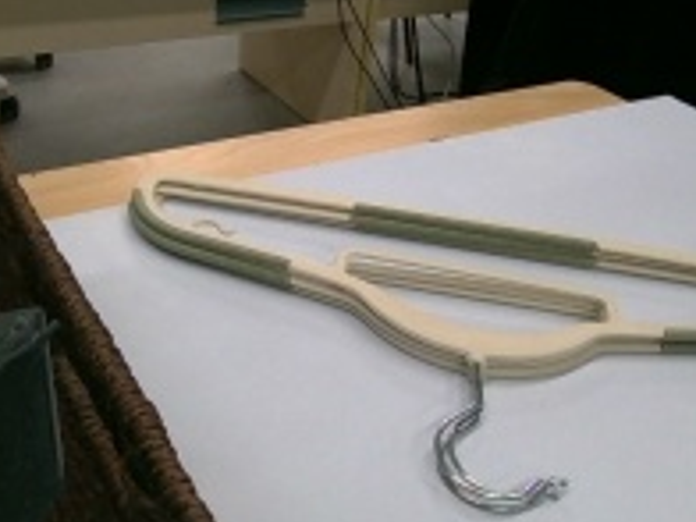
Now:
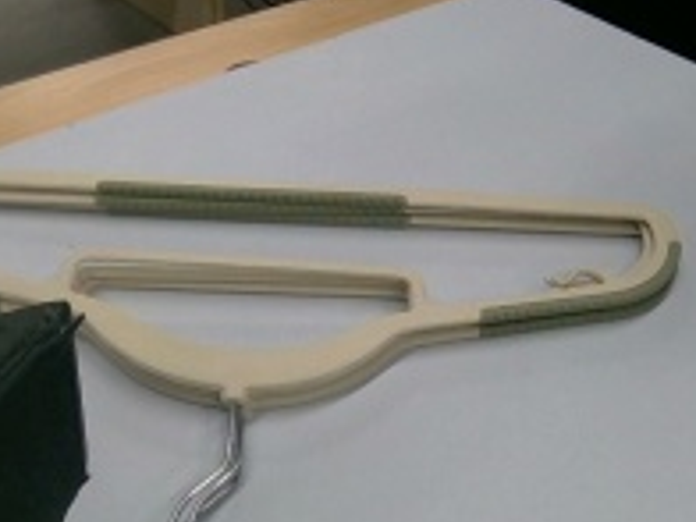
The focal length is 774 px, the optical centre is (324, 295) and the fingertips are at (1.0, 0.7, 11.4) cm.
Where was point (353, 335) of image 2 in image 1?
[563, 332]
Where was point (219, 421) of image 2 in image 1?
[460, 381]
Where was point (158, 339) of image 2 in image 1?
[415, 314]
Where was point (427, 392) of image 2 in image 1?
[621, 384]
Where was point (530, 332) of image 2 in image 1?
out of view
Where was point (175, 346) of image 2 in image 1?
[429, 321]
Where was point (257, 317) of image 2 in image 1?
[483, 314]
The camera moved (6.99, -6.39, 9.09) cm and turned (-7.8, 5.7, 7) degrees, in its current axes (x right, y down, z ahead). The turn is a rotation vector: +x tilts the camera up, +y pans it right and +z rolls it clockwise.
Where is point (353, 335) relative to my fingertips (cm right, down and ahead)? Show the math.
Match in image 1: (563, 332)
Lens distortion: small
Corrected for the turn = (563, 332) rotated by (7.8, -5.7, -7) degrees = (478, 203)
Disparity in y = 203 - 335 = -132 px
Pixels from centre = 203 - 295 = -92 px
Depth = (focal length × move down - pixels from centre × move ahead) / disparity = (774 × (-6.39) - (-92) × 9.09) / (-132) = (-4945.86 - (-836.28)) / (-132) = -4109.58 / (-132) = 31.1 cm
Right of the camera = (x - centre x) × depth / focal length = (353 - 324) × 31.1 / 774 = 1.2 cm
Down from the camera = (y - centre y) × depth / focal length = (335 - 295) × 31.1 / 774 = 1.6 cm
Offset = (right, down, depth) - fingertips = (1.2, 1.6, 31.1) - (1.0, 0.7, 11.4) = (0.2, 0.9, 19.7) cm
Between the fingers? no
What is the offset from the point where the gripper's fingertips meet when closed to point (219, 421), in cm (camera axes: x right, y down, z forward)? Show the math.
Match in image 1: (460, 381)
Lens distortion: small
Corrected for the turn = (460, 381) rotated by (7.8, -5.7, -7) degrees = (384, 263)
Disparity in x = 384 - 219 = 165 px
Pixels from centre = 384 - 324 = 60 px
Depth = (focal length × move right - pixels from centre × move ahead) / disparity = (774 × 6.99 - 60 × 9.09) / 165 = (5410.26 - 545.4) / 165 = 4864.86 / 165 = 29.5 cm
Right of the camera = (x - centre x) × depth / focal length = (219 - 324) × 29.5 / 774 = -4.0 cm
Down from the camera = (y - centre y) × depth / focal length = (421 - 295) × 29.5 / 774 = 4.8 cm
Offset = (right, down, depth) - fingertips = (-4.0, 4.8, 29.5) - (1.0, 0.7, 11.4) = (-5.0, 4.1, 18.1) cm
Between the fingers? no
